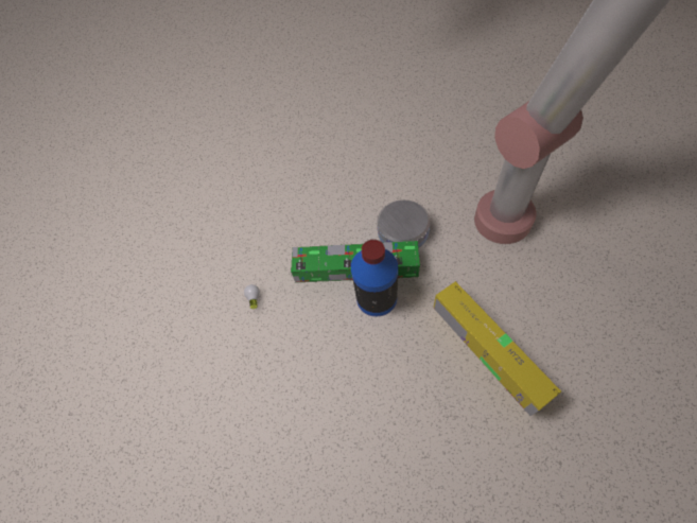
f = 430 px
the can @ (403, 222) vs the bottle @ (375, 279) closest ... bottle
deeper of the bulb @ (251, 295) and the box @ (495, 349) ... bulb
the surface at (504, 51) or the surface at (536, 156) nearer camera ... surface at (536, 156)
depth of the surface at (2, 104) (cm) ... 99.2
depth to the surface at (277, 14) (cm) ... 107.2
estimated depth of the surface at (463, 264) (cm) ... 67.6
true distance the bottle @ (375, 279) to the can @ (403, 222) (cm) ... 16.5
